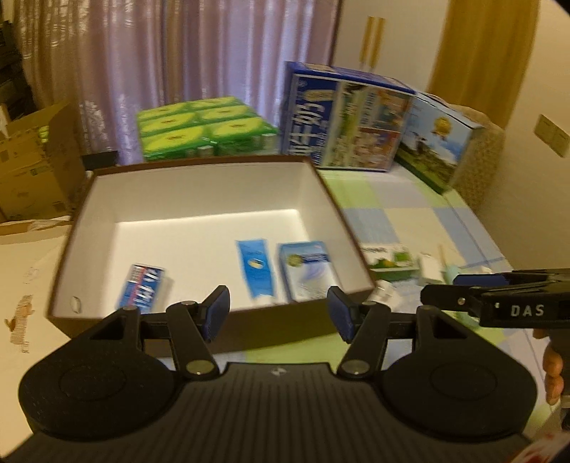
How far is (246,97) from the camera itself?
53.38 inches

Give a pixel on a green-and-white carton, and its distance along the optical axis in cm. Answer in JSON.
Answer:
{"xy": [390, 256], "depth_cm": 39.6}

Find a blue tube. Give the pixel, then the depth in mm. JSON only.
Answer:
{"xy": [256, 272], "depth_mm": 372}

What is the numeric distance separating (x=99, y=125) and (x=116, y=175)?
135.2 cm

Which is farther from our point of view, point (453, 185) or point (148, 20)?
point (148, 20)

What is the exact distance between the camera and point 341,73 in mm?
451

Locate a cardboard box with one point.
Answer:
[36, 160]

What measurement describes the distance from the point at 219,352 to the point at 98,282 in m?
0.203

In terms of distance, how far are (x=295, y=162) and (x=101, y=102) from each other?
1435 mm

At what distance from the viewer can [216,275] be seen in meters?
0.372

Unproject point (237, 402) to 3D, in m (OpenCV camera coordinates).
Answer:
(-0.009, 0.038, 0.048)

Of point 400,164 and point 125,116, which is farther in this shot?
point 125,116

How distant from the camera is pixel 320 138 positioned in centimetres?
53.9

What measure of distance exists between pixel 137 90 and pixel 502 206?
1.909 meters

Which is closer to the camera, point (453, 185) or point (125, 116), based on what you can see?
point (453, 185)

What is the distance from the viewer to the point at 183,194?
1.334ft

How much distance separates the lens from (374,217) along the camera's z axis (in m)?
0.507

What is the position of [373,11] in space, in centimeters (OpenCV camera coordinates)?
(38.8, -87.9, 77.6)

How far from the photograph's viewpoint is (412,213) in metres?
0.531

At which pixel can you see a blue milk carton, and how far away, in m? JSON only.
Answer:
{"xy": [345, 117], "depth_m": 0.508}

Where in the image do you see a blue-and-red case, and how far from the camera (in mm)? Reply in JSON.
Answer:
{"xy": [144, 287], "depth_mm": 306}

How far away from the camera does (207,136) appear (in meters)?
0.468

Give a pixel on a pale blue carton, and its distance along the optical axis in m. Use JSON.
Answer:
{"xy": [307, 268], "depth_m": 0.350}
